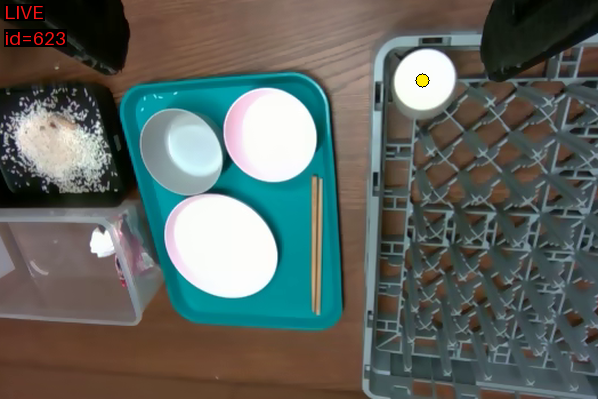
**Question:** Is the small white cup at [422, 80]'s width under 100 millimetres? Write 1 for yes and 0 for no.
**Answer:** 1

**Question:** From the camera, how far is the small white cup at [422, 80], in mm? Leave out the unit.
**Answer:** 347

